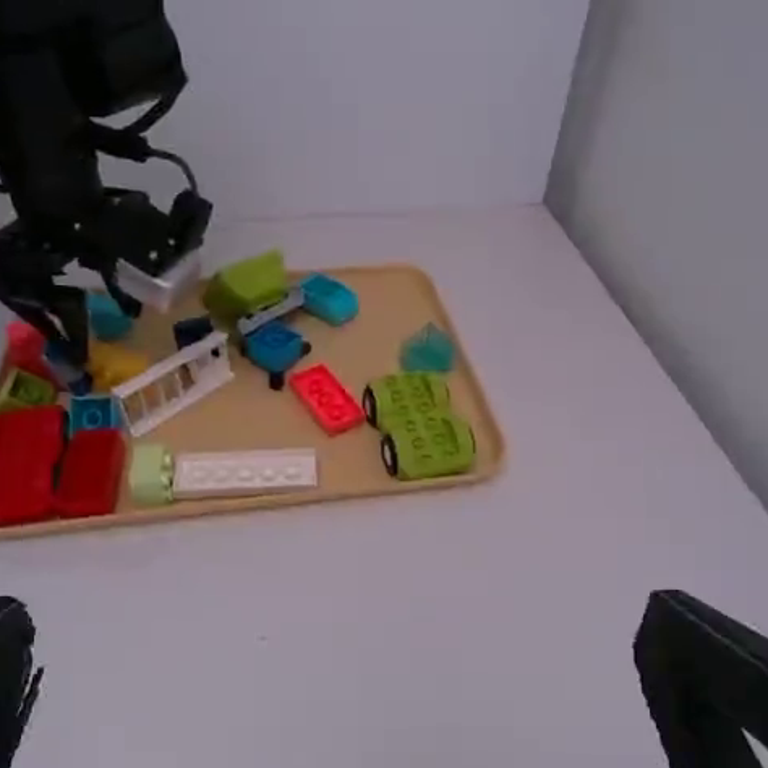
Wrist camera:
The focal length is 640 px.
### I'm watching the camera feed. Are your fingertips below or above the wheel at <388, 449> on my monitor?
The fingertips appear below the wheel at <388, 449> in the photo.

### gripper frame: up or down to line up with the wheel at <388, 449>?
It's down in the gripper's frame.

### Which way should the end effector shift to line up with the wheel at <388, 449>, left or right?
Pretty sure it's right.

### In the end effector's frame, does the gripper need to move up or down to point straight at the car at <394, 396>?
The gripper should go down.

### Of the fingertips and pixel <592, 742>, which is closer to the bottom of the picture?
Pixel <592, 742> is closer to the bottom edge than the fingertips.

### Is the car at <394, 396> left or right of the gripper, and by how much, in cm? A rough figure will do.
Approximately 4 cm to the right.

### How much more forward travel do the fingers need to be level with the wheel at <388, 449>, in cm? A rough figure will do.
32 cm or so.

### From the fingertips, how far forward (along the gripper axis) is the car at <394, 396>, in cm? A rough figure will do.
About 36 cm.

